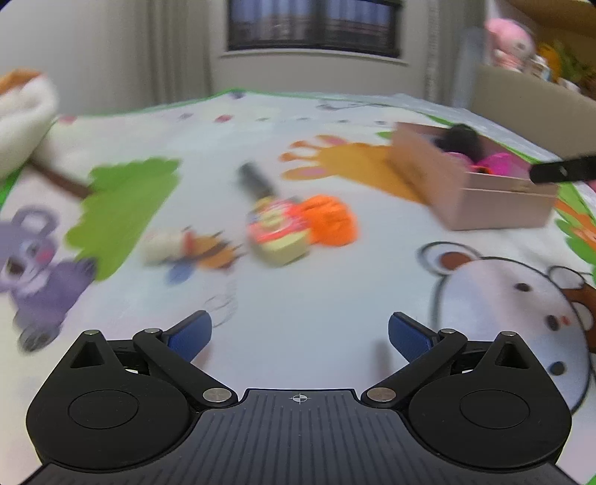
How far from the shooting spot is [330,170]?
1.193 ft

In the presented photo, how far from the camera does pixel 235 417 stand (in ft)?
0.17

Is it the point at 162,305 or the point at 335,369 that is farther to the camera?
the point at 162,305

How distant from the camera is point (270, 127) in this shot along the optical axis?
550 millimetres

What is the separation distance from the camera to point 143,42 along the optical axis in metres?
1.29

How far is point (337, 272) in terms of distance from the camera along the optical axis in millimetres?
212

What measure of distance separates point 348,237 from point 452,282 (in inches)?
3.84

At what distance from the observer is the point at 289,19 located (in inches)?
61.47

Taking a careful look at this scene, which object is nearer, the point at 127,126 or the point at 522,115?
the point at 127,126

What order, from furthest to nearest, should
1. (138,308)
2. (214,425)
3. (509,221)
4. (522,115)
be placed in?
(522,115) → (509,221) → (138,308) → (214,425)

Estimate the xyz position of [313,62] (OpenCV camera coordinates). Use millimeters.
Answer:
(101, -1361, 1748)

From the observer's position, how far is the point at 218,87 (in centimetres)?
173.0

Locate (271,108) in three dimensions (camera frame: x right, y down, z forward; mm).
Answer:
(-78, -384, 713)

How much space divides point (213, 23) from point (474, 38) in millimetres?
1967

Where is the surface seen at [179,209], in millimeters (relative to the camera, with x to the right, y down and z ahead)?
(-130, -39, 282)

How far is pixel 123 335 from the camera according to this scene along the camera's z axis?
0.501 feet

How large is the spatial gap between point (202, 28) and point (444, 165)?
1.92 meters

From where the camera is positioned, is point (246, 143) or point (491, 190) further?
point (246, 143)

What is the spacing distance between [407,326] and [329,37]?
7.432ft

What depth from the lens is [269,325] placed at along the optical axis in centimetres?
17.3

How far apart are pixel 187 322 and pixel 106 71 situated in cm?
146.0

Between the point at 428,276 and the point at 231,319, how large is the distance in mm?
154

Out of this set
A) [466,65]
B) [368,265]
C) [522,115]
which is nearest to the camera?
[368,265]
